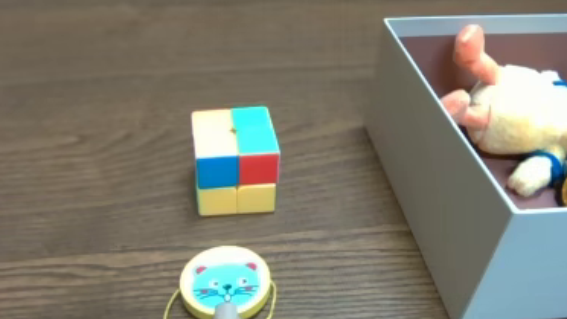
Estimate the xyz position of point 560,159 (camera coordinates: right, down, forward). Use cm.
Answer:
(19.1, 0.0, 34.0)

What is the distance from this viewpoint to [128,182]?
342mm

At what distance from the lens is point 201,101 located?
422 mm

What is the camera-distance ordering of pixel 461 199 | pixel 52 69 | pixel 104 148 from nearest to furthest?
1. pixel 461 199
2. pixel 104 148
3. pixel 52 69

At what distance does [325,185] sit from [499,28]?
170 mm

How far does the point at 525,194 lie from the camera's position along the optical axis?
1.109ft

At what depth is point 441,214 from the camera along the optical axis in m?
0.271

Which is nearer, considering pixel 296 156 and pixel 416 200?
pixel 416 200

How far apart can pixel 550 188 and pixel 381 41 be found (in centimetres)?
16.0

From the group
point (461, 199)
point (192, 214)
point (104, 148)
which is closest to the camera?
point (461, 199)

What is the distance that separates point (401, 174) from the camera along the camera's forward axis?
327 mm

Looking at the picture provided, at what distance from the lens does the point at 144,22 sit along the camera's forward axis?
53.7 cm

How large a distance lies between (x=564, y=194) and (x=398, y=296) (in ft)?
0.482

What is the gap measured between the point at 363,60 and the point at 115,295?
0.327 metres

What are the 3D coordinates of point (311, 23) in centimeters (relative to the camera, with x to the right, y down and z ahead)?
(3.1, -14.8, 55.0)

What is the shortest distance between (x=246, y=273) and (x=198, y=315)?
0.034 meters

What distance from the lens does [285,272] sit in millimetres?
288

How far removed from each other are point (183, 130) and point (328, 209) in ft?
0.447

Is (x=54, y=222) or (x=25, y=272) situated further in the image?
(x=54, y=222)

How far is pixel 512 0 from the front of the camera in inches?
24.55

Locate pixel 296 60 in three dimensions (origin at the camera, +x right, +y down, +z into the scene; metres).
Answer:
(0.013, -0.095, 0.484)

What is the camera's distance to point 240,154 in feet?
0.950

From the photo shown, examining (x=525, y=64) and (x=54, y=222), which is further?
(x=525, y=64)
